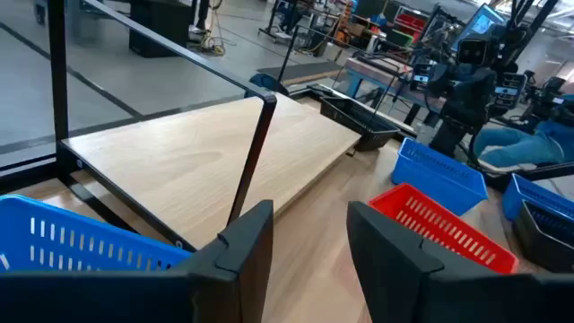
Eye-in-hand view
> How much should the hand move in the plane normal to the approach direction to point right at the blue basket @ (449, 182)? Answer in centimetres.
24.9 centimetres right and 13.2 centimetres down
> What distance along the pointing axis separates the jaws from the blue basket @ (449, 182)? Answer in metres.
About 0.335 metres
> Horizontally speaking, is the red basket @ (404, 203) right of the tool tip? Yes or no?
Yes
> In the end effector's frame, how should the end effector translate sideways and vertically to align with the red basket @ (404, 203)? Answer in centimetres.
14.9 centimetres right and 13.3 centimetres down
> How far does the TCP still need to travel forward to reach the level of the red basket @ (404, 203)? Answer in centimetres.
About 26.5 centimetres
